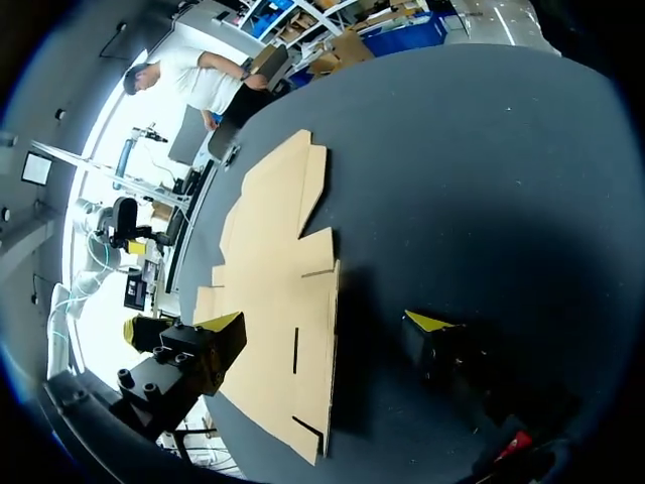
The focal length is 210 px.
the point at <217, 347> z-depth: 0.074 m
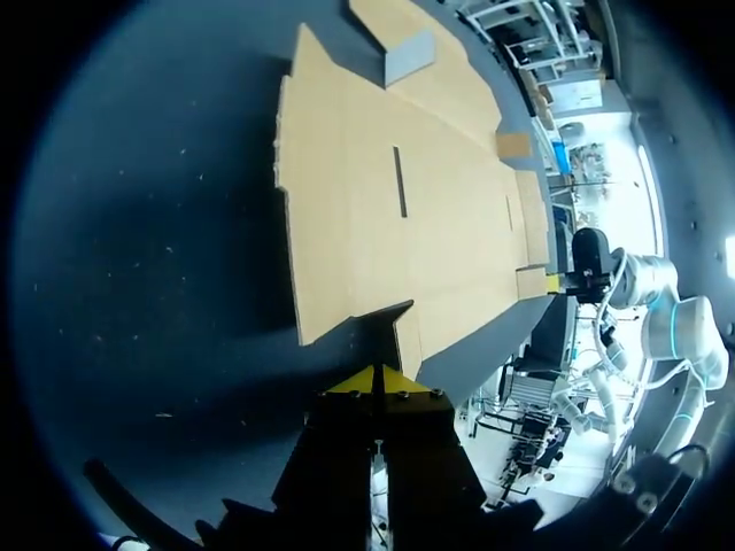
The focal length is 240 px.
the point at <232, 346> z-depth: 0.073 m
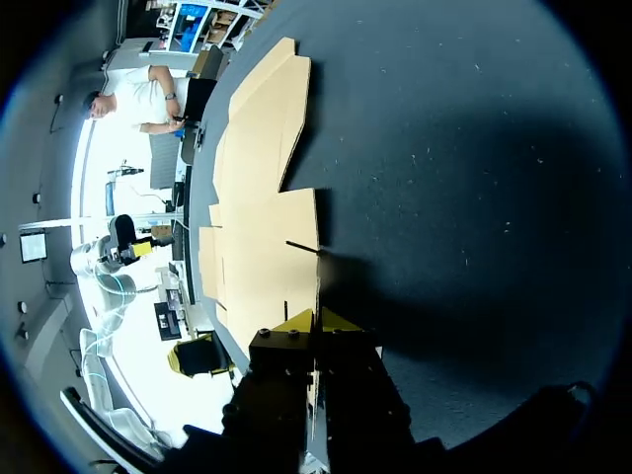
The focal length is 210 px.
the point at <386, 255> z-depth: 0.094 m
